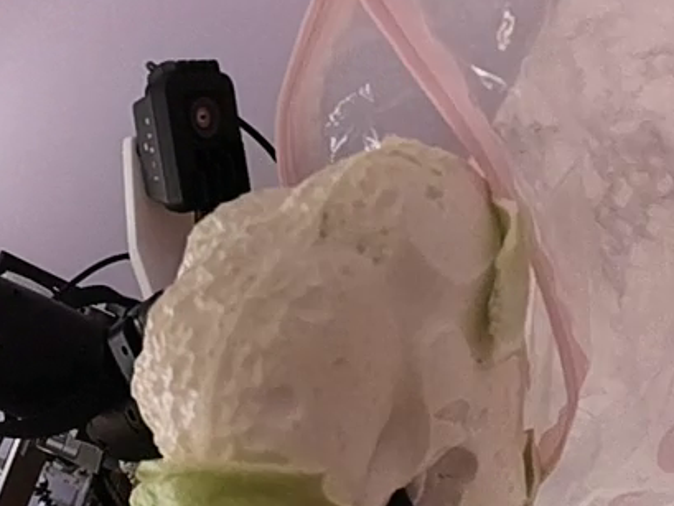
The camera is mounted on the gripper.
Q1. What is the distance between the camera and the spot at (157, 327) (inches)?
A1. 3.1 inches

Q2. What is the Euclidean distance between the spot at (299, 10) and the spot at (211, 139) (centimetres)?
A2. 56.8 centimetres

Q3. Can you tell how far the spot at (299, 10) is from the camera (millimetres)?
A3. 695 millimetres

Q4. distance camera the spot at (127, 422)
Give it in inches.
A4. 9.0 inches

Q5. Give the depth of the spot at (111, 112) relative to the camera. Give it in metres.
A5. 0.708 metres

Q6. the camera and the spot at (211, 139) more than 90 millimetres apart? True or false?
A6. true

